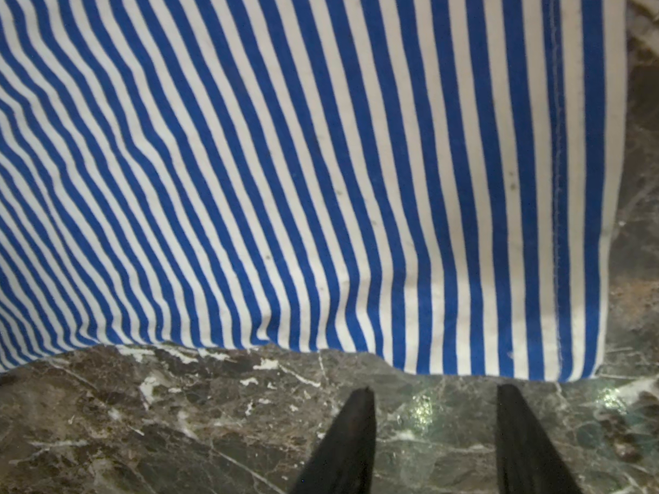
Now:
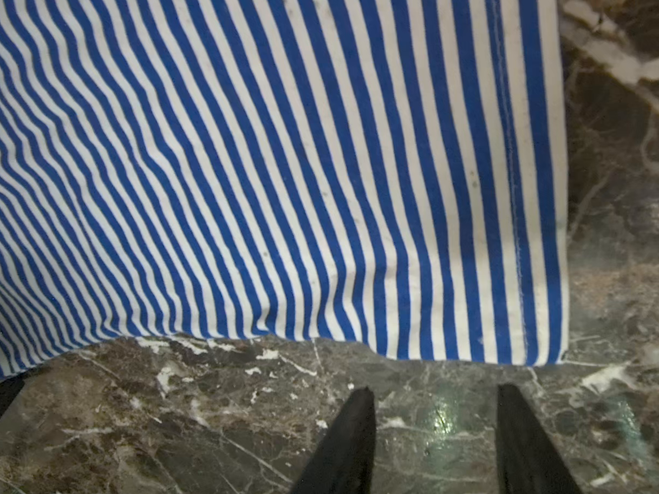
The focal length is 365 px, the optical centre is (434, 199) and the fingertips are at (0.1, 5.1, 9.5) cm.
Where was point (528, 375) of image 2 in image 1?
[552, 387]
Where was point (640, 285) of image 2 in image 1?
out of view
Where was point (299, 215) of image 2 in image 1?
[308, 216]
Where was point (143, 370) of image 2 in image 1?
[123, 380]
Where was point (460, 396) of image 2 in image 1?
[477, 409]
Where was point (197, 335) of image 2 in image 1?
[188, 344]
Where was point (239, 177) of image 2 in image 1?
[241, 172]
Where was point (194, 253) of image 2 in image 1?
[185, 255]
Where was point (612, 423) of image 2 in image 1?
[637, 436]
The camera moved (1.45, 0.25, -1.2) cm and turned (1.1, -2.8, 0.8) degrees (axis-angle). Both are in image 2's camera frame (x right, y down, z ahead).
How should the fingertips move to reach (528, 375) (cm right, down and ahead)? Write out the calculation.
Same point in image 1: (552, 387)
Lens distortion: small
Without the rotation = (552, 387) rotated by (-1.1, 2.8, -0.8) degrees = (576, 398)
Shift in x = 576 - 528 = 48 px
Pixels from centre = 576 - 434 = 142 px
Depth = (focal length * move right - pixels from centre * move ahead) / shift = (365 * 1.45 - 142 * (-1.2)) / 48 = (529.25 - (-170.4)) / 48 = 699.65 / 48 = 14.6 cm
Right of the camera ~ 3.8 cm
Down from the camera ~ 6.6 cm
From the fingertips = (right, down, depth) - fingertips = (3.8, 6.6, 14.6) - (0.1, 5.1, 9.5) = (3.7, 1.5, 5.1) cm
Between the fingers? no
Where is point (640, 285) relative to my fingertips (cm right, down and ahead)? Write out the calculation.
Same point in image 1: out of view, so can't triangulate
Estimated depth ~ 12.3 cm
Right of the camera ~ 7.0 cm
Down from the camera ~ 2.7 cm
From the fingertips = (right, down, depth) - fingertips = (7.0, 2.7, 12.3) - (0.1, 5.1, 9.5) = (6.9, -2.4, 2.8) cm
Between the fingers? no
